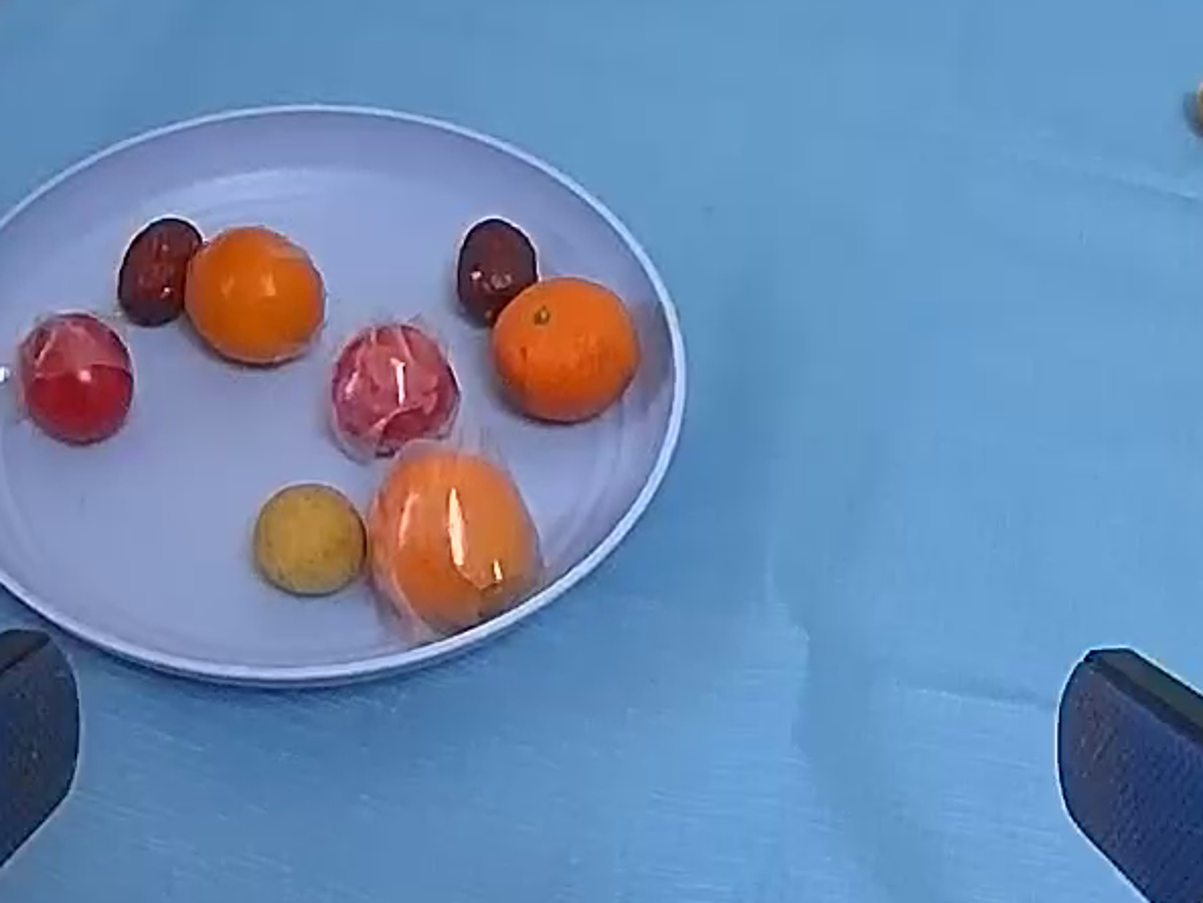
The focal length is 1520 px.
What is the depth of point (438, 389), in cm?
38.3
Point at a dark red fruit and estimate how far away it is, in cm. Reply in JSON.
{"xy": [161, 252], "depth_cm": 42.0}
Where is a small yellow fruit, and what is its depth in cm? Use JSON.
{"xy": [306, 527], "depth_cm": 35.6}
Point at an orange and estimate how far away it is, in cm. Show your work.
Location: (252, 288)
Edge pixels: (254, 225), (254, 365)
Apparent span = 365 - 225 = 140 px
True span ~ 3.8 cm
Depth = focal length * true span / apparent span = 1520 * 3.8 / 140 = 41.3 cm
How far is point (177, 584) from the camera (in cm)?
35.9
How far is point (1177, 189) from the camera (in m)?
0.496
